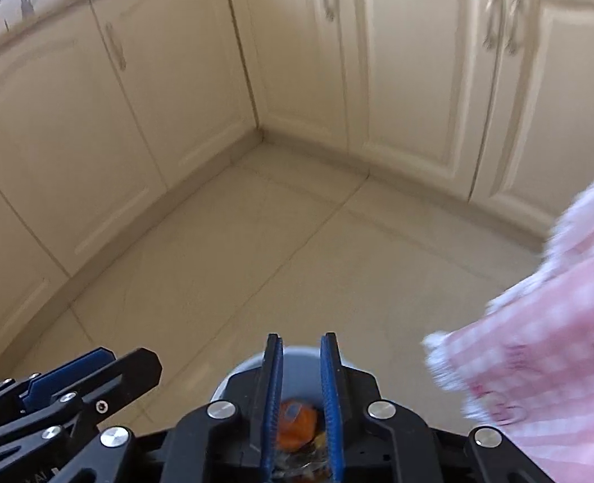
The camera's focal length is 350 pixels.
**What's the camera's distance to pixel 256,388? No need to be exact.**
about 9 cm

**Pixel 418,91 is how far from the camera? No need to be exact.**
about 77 cm

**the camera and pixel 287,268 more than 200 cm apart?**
no

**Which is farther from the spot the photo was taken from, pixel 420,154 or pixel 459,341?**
pixel 420,154

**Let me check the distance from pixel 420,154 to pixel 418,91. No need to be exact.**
about 19 cm

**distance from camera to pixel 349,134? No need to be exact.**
about 103 cm

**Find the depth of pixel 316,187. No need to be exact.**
about 112 cm

